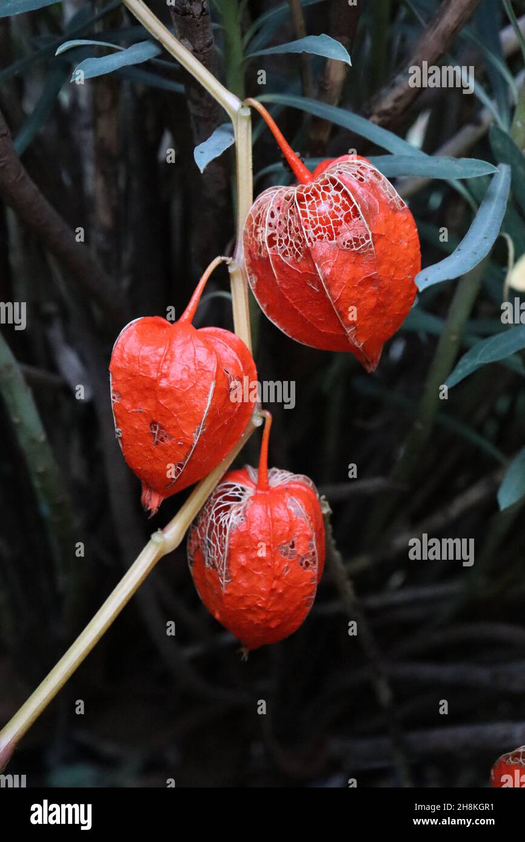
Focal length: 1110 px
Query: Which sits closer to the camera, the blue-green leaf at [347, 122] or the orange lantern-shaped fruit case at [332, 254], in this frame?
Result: The orange lantern-shaped fruit case
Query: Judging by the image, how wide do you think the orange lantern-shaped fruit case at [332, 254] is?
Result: 4.3 centimetres
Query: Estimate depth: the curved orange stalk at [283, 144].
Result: 27.8 centimetres
